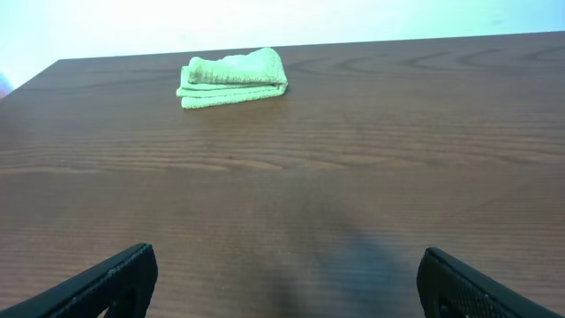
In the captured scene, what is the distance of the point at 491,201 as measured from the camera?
0.271m

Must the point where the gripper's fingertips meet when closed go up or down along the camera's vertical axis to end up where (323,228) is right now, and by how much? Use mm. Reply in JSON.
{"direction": "down", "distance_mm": 30}

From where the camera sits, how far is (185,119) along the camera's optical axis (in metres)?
0.411

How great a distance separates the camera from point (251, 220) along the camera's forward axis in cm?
27.6

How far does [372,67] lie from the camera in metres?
0.487

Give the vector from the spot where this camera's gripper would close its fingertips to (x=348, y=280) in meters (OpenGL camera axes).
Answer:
(0.052, -0.062, -0.132)

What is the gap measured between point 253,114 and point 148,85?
22.4 cm

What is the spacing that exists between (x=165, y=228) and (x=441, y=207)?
0.265m

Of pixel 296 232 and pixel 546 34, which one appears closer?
pixel 296 232

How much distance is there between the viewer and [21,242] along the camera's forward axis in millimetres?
275

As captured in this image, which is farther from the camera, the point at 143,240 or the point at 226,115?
the point at 226,115

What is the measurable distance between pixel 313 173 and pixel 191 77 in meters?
0.231

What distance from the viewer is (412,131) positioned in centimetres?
35.6

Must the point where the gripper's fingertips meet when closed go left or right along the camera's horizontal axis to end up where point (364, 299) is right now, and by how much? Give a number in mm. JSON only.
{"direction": "right", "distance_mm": 61}

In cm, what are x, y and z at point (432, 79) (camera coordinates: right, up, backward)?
(23.0, 12.5, -44.5)

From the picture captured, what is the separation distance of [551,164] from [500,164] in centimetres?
5.0

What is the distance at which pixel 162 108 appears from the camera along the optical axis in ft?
1.444

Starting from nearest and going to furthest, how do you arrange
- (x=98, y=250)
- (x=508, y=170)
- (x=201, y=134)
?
1. (x=98, y=250)
2. (x=508, y=170)
3. (x=201, y=134)

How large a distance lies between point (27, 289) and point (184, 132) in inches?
8.75

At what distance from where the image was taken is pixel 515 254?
23.1 cm

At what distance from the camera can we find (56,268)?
0.253 meters

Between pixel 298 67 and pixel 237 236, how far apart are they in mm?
344

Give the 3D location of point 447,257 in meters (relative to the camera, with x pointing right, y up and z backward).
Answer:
(0.048, -0.029, -0.084)

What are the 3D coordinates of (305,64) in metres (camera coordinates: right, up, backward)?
(0.037, 0.169, -0.514)

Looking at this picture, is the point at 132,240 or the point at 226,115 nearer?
the point at 132,240

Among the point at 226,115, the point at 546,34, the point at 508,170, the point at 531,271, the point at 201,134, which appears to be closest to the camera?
the point at 531,271

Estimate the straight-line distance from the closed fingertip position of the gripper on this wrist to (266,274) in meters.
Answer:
0.154
